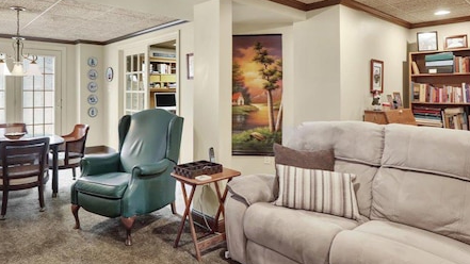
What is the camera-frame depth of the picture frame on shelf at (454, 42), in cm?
468.0
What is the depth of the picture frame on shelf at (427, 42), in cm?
487.5
